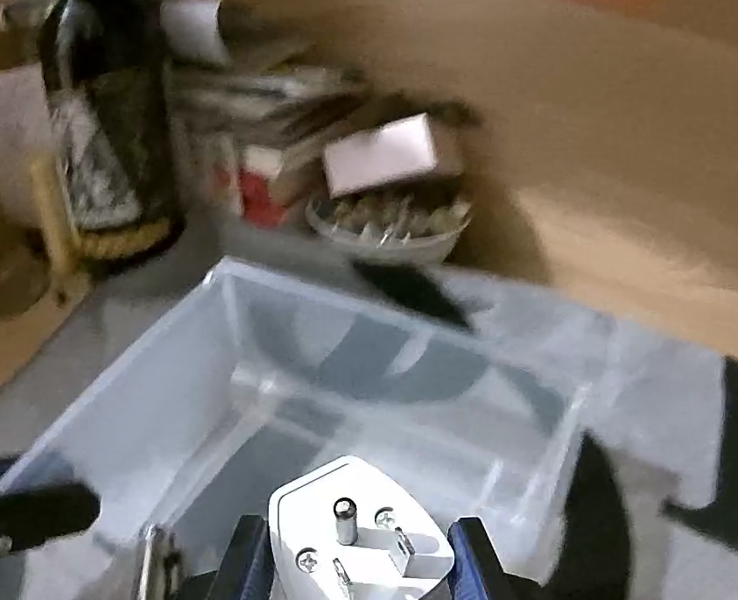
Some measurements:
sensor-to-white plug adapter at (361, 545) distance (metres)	0.104
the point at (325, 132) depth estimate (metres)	0.341
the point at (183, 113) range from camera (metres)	0.314
